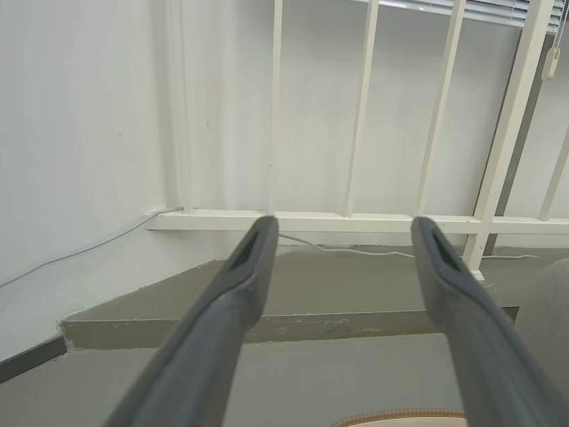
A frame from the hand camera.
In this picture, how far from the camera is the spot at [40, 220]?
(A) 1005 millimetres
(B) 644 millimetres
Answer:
B
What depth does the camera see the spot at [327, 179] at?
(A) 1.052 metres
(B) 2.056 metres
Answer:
A
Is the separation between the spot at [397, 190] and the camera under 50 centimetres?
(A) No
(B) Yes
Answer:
A
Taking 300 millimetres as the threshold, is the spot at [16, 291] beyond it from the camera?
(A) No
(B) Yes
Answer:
B
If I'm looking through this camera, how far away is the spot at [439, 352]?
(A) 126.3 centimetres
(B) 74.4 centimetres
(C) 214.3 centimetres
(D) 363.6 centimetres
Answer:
B
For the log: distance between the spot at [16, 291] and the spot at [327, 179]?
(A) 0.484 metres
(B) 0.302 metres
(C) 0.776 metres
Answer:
C
